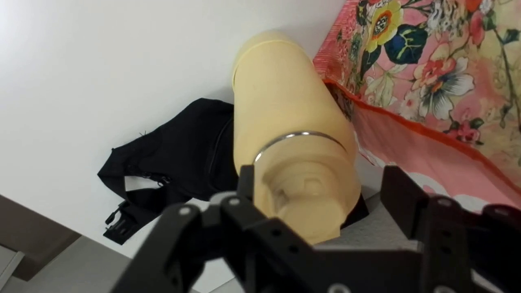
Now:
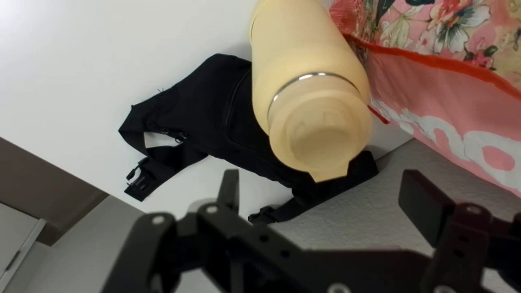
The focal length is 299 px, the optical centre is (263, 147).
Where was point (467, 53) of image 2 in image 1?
[452, 122]
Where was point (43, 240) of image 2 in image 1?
[20, 274]
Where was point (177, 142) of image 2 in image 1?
[160, 185]
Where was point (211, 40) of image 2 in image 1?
[195, 84]
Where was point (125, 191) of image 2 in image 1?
[104, 234]
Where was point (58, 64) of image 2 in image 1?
[36, 107]
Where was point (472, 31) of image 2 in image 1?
[457, 100]
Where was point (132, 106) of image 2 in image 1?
[113, 150]
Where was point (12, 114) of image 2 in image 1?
out of view
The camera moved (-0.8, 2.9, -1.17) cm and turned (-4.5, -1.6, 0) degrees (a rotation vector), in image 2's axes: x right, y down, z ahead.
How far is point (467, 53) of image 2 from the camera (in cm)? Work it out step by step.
In image 1: (452, 122)
Lens distortion: small
Corrected for the turn = (452, 122) rotated by (4.5, 1.6, 0) degrees = (466, 97)
Disparity in y = 97 − 53 = 44 px
Pixels from centre = 97 − 147 = -50 px
Depth = (focal length × move down − pixels from centre × move ahead) / disparity = (299 × 2.9 − (-50) × (-1.17)) / 44 = (867.1 − 58.5) / 44 = 808.6 / 44 = 18.4 cm
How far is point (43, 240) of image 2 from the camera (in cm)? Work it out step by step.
In image 1: (20, 274)
Lens distortion: small
Corrected for the turn = (20, 274) rotated by (4.5, 1.6, 0) degrees = (40, 245)
Disparity in y = 245 − 240 = 5 px, too small to triangulate
Depth ≈ 186.6 cm
